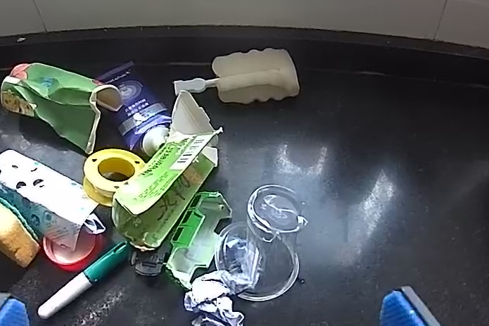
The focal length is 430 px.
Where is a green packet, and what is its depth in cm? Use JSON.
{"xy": [150, 202], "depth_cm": 31.4}
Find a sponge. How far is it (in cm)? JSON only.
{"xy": [1, 224], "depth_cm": 31.4}
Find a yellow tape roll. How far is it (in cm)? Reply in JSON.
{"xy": [107, 170], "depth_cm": 38.6}
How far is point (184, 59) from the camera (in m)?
0.471
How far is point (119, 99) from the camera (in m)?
0.427
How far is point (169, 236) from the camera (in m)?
0.351
